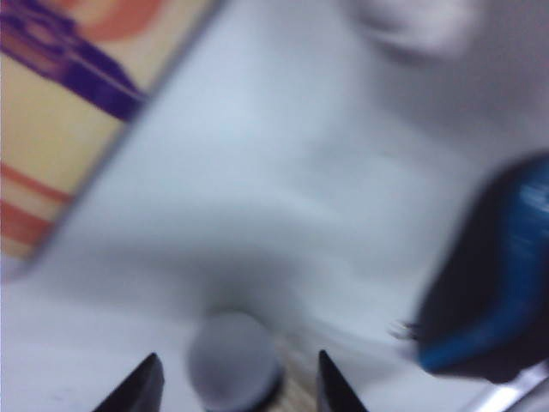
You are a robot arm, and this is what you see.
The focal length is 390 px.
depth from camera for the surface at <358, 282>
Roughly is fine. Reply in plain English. Along the camera's viewing axis, the surface at <358, 282> is 140 mm out.
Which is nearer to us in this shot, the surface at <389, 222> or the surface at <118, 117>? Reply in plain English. Measured from the camera, the closer of the surface at <389, 222> and the surface at <118, 117> is the surface at <118, 117>.
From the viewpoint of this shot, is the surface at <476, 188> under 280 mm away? yes
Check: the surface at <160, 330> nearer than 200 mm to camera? yes
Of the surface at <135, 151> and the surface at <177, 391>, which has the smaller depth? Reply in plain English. Comparing the surface at <135, 151> and the surface at <177, 391>, the smaller distance from the camera belongs to the surface at <135, 151>.
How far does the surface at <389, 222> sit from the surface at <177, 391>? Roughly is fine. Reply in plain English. Measured in 3D, the distance from the surface at <177, 391> to the surface at <389, 222> is 100 mm.
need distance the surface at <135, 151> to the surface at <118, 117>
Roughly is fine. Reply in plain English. Taking depth into account, the surface at <135, 151> and the surface at <118, 117> are 10 mm apart.
